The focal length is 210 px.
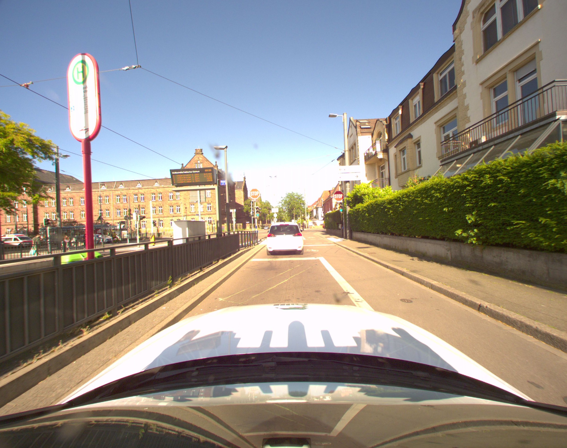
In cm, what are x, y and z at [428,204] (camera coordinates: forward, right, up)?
(704, 467, 59)

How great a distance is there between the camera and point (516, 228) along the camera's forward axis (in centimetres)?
436

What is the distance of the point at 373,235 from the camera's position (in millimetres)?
12249

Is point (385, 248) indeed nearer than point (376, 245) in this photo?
Yes

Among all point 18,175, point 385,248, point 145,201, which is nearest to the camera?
point 385,248

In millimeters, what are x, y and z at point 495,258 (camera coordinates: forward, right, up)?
(4946, 4839, -826)

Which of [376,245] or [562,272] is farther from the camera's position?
[376,245]

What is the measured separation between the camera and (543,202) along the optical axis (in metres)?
3.84

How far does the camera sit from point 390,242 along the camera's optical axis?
1025cm

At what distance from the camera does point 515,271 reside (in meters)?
4.48

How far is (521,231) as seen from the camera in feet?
13.8

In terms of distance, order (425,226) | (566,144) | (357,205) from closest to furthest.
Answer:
(566,144), (425,226), (357,205)

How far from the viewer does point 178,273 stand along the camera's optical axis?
4719 millimetres

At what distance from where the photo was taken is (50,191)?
20.7m

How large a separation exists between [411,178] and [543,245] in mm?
10690

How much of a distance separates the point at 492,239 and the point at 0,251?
19.4 m

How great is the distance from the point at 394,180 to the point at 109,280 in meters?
21.2

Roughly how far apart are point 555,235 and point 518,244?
75cm

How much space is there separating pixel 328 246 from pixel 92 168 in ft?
40.6

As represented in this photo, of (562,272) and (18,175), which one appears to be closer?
(562,272)

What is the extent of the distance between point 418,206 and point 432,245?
4.68 ft

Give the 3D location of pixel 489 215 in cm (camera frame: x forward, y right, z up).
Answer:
(494, 470, 18)

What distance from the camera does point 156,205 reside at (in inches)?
2343
